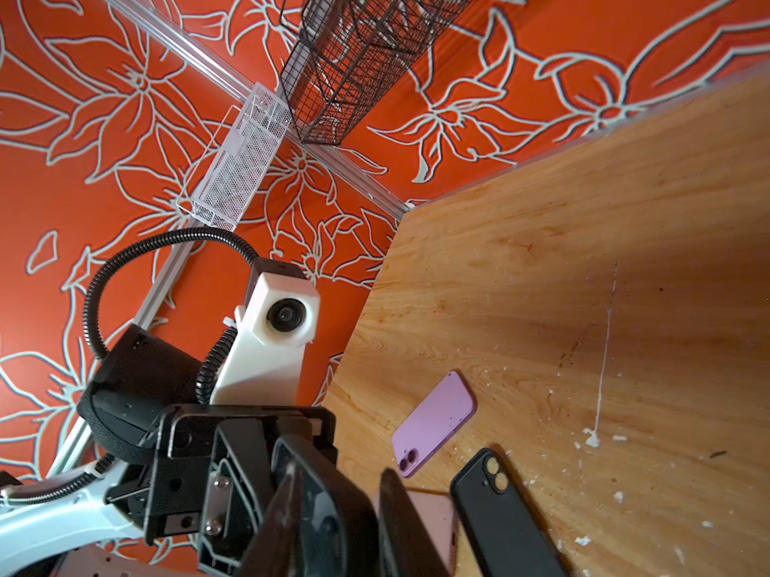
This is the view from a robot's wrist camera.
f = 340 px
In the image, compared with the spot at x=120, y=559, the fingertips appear higher.
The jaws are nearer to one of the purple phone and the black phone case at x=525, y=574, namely the black phone case.
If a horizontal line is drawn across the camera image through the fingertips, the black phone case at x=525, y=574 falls below it.
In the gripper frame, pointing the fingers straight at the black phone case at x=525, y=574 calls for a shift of 16.4 cm right and 25.3 cm down.
